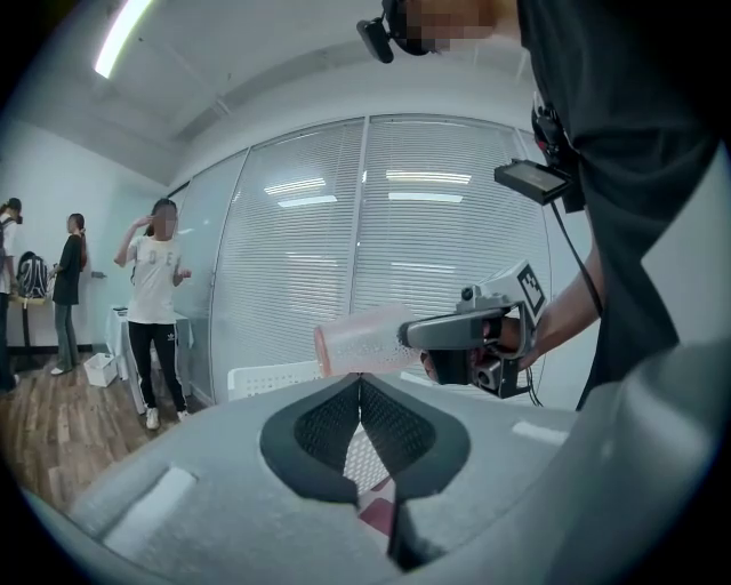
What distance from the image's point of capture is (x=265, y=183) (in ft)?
3.63

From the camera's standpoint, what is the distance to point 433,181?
849 millimetres

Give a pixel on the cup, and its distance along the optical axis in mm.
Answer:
[360,343], 144 mm

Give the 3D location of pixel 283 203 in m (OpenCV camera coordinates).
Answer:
(-0.527, -0.584, 1.042)

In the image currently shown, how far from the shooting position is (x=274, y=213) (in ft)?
3.45

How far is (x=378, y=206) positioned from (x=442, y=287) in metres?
0.56

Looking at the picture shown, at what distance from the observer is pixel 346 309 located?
0.87 m

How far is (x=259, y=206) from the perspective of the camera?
1.09m

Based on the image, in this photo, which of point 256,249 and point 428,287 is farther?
point 256,249

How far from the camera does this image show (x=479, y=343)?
5.38 inches

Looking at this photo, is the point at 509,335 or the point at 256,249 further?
the point at 256,249

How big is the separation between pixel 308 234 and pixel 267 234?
1.066ft

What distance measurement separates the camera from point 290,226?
101.1 centimetres

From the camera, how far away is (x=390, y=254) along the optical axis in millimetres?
868

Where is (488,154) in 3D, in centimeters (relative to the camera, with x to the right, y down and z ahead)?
(81.2, -86.8, 78.4)

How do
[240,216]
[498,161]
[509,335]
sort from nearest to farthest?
1. [509,335]
2. [498,161]
3. [240,216]

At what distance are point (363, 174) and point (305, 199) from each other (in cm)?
40.0

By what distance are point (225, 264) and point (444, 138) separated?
179.8cm
